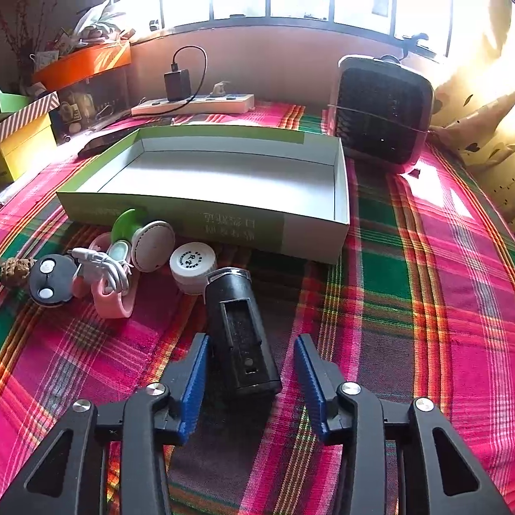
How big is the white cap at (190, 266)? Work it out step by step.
Physical size ≈ 3.0 cm
Edges: (179, 288), (203, 243)
Size in pixels = √((203 - 179)² + (288 - 243)²) = 51 px
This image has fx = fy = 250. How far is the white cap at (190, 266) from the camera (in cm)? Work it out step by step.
Distance from the camera = focal length · physical size / size in pixels = 250 · 3.0 / 51 = 14.7 cm
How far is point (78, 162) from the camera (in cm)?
29.7
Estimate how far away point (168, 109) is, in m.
0.40
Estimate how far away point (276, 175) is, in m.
0.23
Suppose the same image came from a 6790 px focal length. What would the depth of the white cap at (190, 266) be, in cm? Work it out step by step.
Distance from the camera = focal length · physical size / size in pixels = 6790 · 3.0 / 51 = 399.4 cm
